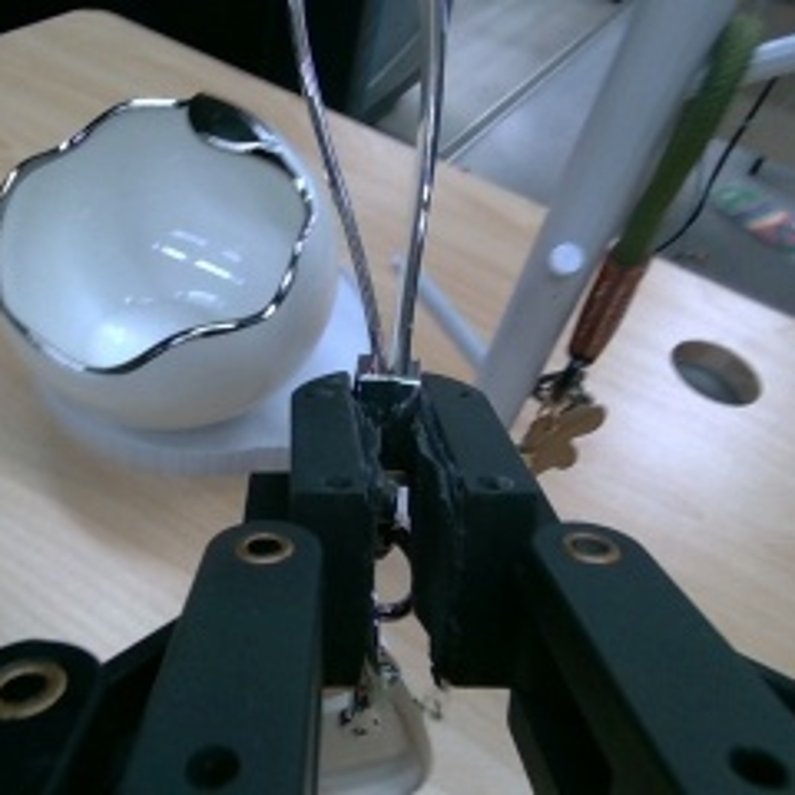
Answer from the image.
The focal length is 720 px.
Seen from the camera, the white bowl lies at a depth of 32 centimetres.
The real width of the white bowl is roughly 12 centimetres.
